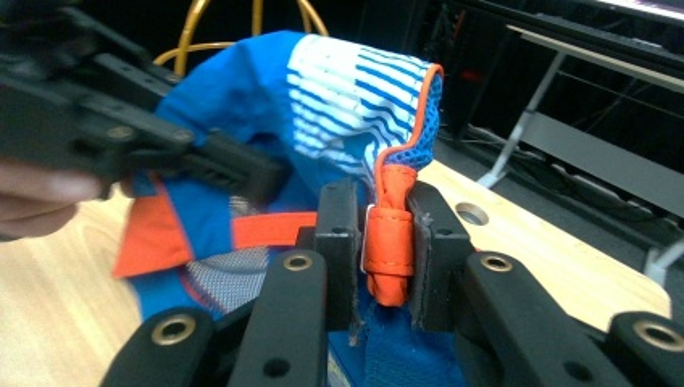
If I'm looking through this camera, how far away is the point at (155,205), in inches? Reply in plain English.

The camera sees the point at (155,205) at a depth of 5.9 in.

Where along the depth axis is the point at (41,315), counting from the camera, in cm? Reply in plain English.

The depth of the point at (41,315) is 28.0 cm.

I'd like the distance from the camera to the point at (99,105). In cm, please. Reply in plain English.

The camera sees the point at (99,105) at a depth of 12.0 cm.

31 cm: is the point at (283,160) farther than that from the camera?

No

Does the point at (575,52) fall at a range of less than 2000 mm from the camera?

Yes

